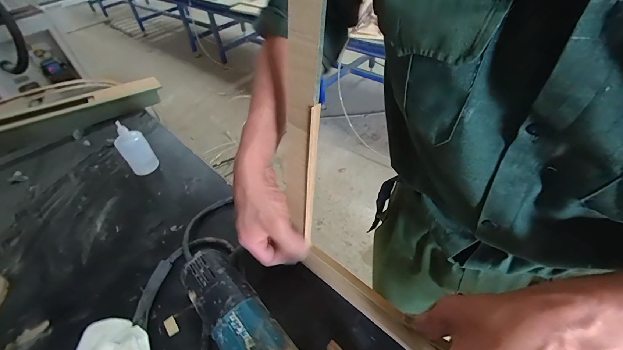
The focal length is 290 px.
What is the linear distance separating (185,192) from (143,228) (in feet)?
0.302

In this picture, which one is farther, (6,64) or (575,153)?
(6,64)

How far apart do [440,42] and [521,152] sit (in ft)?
0.380

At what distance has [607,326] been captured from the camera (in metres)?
0.208

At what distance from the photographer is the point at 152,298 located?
396mm

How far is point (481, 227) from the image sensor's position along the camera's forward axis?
29.0cm

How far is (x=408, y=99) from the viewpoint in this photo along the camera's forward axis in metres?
0.268

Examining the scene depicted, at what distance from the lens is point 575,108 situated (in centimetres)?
18.1

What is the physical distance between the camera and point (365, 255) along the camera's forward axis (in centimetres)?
134.8

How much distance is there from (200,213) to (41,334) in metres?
0.248

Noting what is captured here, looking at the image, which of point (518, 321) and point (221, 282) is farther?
point (221, 282)

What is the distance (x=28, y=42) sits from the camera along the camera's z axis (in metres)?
1.941

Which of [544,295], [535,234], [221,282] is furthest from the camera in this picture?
[221,282]

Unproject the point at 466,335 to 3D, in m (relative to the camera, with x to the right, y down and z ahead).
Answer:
(0.129, 0.134, 0.244)

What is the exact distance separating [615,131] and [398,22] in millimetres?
153

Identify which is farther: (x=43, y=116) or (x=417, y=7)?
(x=43, y=116)

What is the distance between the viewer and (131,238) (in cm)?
48.0

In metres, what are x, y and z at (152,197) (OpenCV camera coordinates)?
(-0.296, 0.042, 0.547)

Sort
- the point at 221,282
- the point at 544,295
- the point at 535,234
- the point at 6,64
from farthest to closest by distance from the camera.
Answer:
the point at 6,64
the point at 221,282
the point at 535,234
the point at 544,295

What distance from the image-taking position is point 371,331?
1.166 feet

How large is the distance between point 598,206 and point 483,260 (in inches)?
7.05

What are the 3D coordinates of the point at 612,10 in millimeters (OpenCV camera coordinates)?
(150, -82, 146)

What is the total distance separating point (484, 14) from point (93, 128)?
0.847 m
